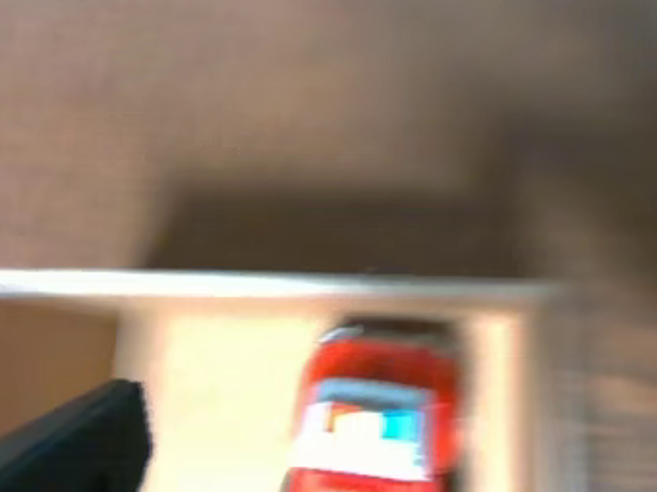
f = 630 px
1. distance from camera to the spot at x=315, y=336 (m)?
0.280 metres from the camera.
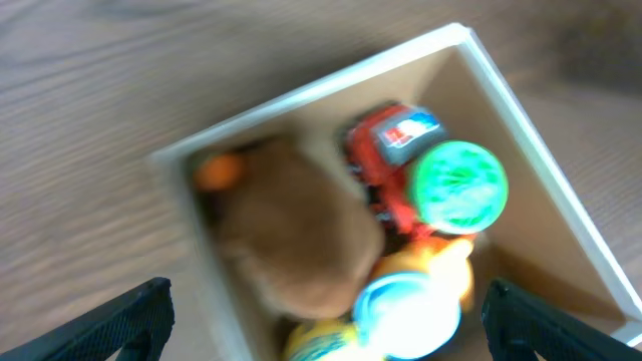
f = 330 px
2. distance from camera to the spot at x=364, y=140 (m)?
0.227 metres from the camera.
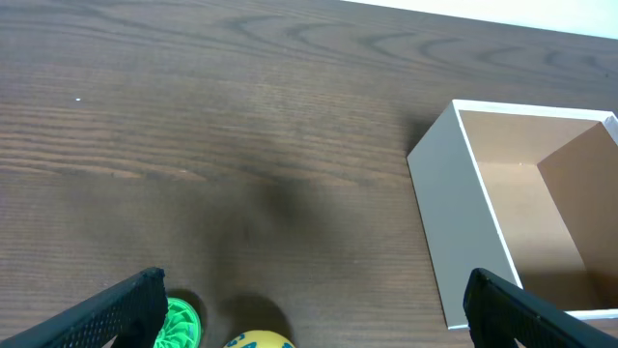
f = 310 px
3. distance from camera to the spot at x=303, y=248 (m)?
0.299 metres from the camera.
